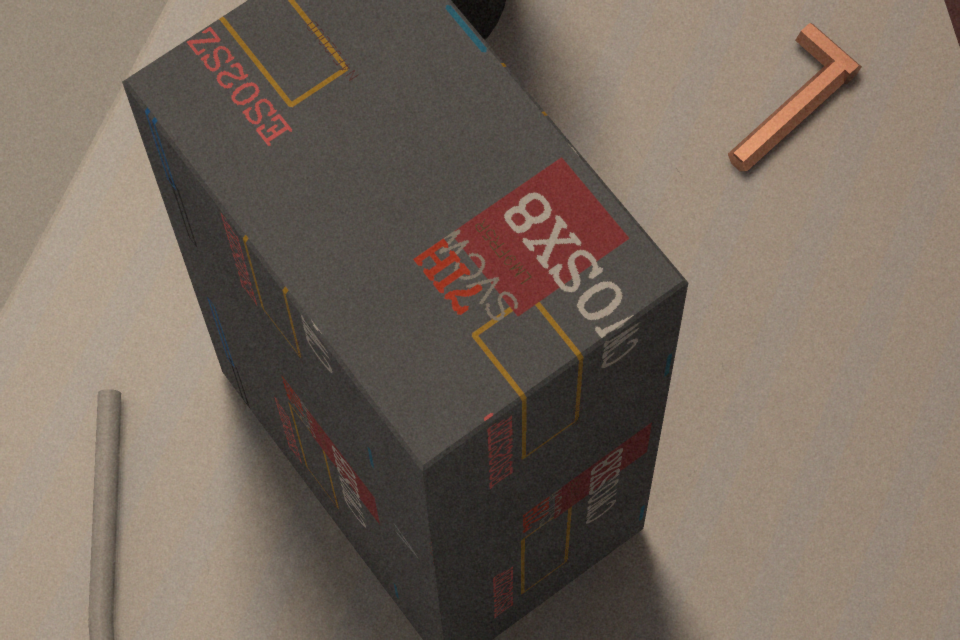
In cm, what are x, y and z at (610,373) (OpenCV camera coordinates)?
(2.6, 1.1, 46.8)

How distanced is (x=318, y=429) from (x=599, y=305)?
104 mm

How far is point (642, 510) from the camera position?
1.942 feet

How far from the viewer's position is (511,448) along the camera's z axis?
46.5cm

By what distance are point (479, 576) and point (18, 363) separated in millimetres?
164

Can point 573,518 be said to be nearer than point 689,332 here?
Yes

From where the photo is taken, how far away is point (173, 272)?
2.100 ft

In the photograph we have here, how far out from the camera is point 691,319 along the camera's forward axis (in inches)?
24.92

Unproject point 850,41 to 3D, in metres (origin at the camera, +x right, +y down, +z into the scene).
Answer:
(0.105, -0.079, 0.662)

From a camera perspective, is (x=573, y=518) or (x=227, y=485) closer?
(x=573, y=518)

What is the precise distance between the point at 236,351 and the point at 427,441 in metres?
0.144

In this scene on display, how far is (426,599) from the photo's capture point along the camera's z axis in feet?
1.792

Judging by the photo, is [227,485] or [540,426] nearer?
[540,426]

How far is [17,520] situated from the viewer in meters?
0.615

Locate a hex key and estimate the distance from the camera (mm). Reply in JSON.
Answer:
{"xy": [801, 100], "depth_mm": 649}

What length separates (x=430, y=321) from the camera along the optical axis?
0.448 metres

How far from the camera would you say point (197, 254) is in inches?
20.77

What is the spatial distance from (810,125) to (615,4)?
66 mm
